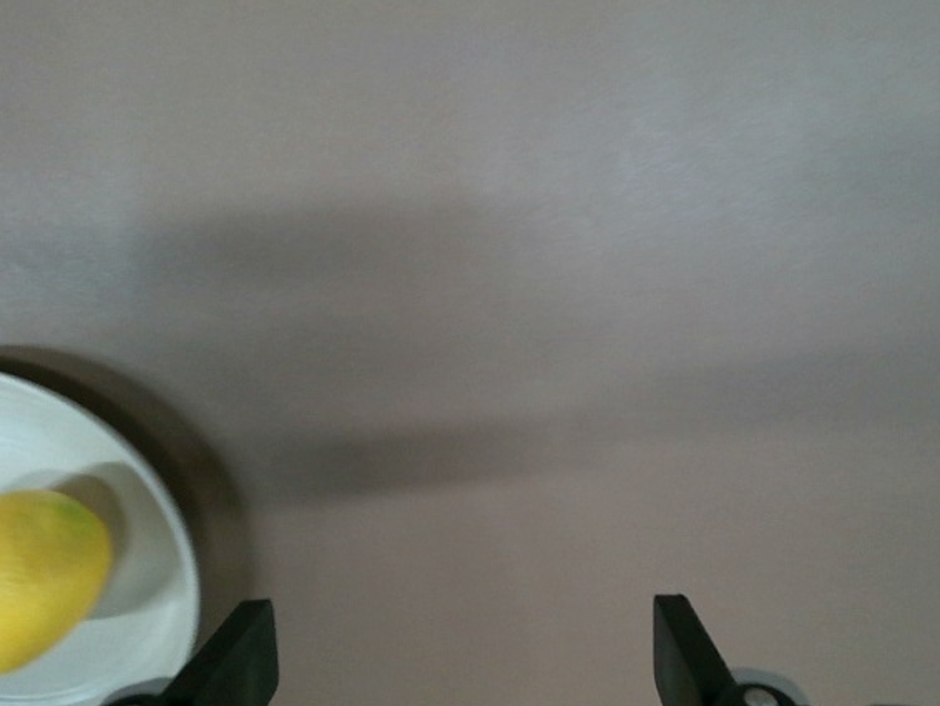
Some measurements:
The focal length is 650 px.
Is the lemon near (32,577) less than 0.1 metres from where the fingers end? (yes/no)
=> no
